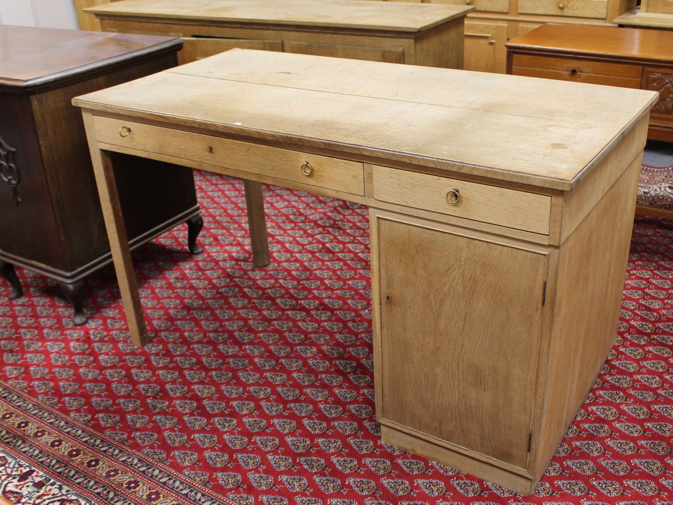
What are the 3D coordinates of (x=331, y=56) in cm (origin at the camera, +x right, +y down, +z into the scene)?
(-2, -103, 356)

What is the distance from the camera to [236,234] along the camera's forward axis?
11.1 feet

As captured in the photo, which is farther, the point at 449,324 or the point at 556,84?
the point at 556,84

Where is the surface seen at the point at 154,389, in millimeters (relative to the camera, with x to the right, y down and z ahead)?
(-637, 479, 2376)

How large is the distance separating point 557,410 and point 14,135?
2.13m

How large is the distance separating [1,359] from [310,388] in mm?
1204

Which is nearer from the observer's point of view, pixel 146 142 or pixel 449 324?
pixel 449 324

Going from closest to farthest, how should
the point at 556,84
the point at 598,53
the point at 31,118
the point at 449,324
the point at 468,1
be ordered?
the point at 449,324, the point at 556,84, the point at 31,118, the point at 598,53, the point at 468,1

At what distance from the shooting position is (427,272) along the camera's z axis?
5.70ft

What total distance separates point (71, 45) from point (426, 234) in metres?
1.97

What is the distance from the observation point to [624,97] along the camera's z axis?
192 cm

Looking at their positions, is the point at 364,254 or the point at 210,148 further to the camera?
the point at 364,254

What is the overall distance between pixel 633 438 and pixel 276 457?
1.08 m

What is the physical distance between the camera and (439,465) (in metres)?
1.98

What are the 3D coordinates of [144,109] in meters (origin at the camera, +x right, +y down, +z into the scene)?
(-0.59, -0.44, 2.08)

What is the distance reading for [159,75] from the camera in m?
2.46

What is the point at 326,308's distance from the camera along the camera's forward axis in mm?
2771

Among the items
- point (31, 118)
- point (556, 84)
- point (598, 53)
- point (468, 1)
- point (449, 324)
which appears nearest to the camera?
point (449, 324)

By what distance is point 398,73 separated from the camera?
7.56 feet

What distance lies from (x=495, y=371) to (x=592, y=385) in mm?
671

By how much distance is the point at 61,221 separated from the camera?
2.61 meters

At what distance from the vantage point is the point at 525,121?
1.78 m

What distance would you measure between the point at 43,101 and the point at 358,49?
1586 mm
